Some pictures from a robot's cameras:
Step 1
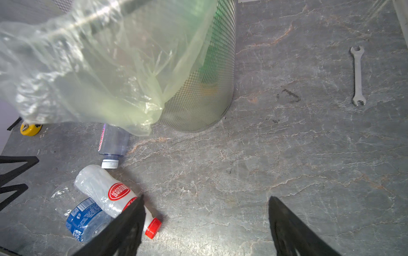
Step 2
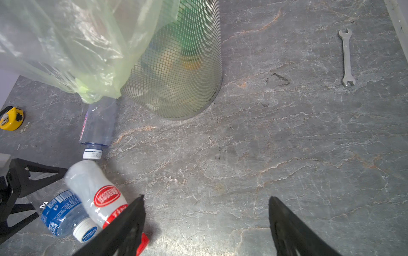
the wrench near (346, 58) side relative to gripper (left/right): Right.
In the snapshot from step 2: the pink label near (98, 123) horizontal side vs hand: Left.
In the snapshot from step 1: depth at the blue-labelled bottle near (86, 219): 28 centimeters.
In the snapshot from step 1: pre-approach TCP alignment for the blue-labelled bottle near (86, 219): Left: 23 centimeters and down: 20 centimeters.
